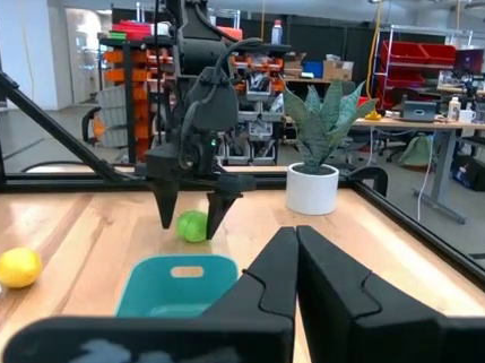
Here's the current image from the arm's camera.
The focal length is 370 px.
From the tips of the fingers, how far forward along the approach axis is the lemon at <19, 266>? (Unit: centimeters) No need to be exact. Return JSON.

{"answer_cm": 24}

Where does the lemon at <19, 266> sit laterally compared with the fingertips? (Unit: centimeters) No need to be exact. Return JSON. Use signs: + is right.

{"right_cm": -27}

